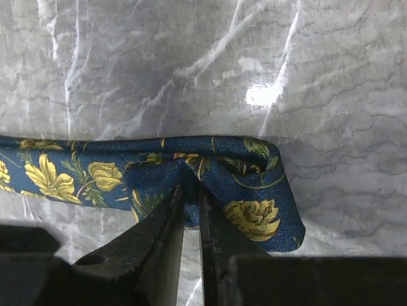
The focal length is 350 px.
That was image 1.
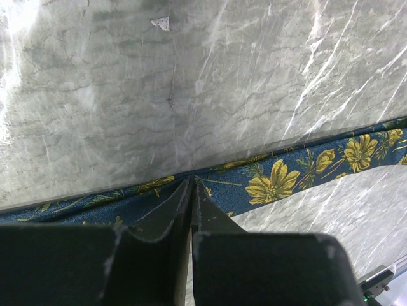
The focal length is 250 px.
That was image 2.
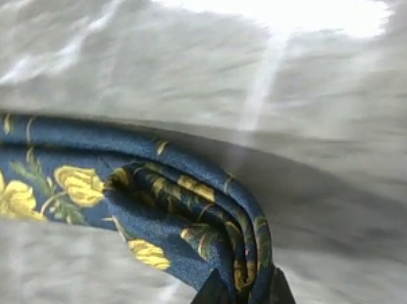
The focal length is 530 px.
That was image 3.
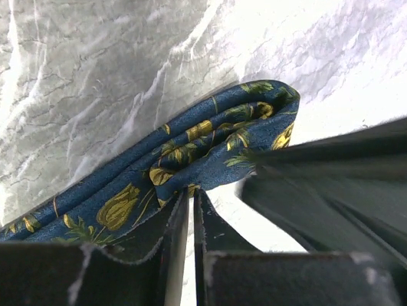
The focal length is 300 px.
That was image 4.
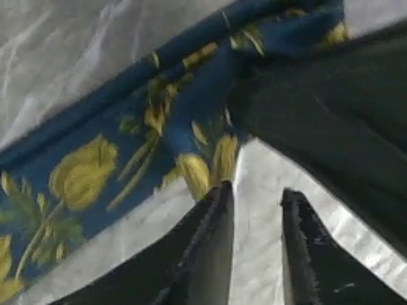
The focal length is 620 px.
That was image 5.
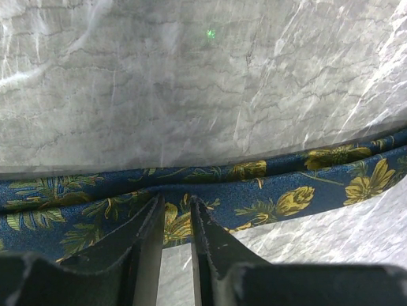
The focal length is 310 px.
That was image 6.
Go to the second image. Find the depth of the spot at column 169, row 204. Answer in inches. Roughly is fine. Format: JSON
{"answer_in": 4}
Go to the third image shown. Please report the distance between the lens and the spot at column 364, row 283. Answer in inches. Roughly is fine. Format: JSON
{"answer_in": 6}
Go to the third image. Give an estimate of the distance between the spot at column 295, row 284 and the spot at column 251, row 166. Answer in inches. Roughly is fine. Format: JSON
{"answer_in": 2}
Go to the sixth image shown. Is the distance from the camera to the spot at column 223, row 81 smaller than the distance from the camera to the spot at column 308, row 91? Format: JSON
{"answer": true}
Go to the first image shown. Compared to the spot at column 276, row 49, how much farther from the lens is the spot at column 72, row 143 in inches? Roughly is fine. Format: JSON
{"answer_in": 3}
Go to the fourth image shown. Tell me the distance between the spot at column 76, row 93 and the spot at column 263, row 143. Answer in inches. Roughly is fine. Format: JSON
{"answer_in": 3}
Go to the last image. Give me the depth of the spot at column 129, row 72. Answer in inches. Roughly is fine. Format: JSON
{"answer_in": 5}
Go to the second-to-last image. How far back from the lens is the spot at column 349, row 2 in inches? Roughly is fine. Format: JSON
{"answer_in": 9}
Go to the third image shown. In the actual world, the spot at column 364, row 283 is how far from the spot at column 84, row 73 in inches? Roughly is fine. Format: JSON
{"answer_in": 4}
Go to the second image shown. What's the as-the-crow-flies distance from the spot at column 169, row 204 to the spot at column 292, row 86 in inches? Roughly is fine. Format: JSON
{"answer_in": 4}
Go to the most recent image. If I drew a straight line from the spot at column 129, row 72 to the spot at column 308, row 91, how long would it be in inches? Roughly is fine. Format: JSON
{"answer_in": 4}
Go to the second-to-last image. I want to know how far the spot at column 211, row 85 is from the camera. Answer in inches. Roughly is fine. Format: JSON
{"answer_in": 7}
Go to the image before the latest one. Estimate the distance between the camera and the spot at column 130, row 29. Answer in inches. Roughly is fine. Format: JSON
{"answer_in": 7}
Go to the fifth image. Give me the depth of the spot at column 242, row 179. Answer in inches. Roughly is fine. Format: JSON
{"answer_in": 9}
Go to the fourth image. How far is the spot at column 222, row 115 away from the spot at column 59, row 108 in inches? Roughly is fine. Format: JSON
{"answer_in": 3}
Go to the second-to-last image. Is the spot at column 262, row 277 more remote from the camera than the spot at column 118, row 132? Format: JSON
{"answer": true}
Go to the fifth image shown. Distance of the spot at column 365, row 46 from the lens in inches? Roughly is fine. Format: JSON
{"answer_in": 6}
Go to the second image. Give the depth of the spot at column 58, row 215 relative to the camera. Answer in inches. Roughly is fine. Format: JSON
{"answer_in": 5}
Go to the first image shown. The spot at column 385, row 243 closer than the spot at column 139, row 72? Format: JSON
{"answer": true}
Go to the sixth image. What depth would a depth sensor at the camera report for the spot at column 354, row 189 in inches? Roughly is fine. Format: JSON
{"answer_in": 8}
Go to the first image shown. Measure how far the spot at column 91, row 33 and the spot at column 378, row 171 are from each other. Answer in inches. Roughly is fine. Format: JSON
{"answer_in": 5}
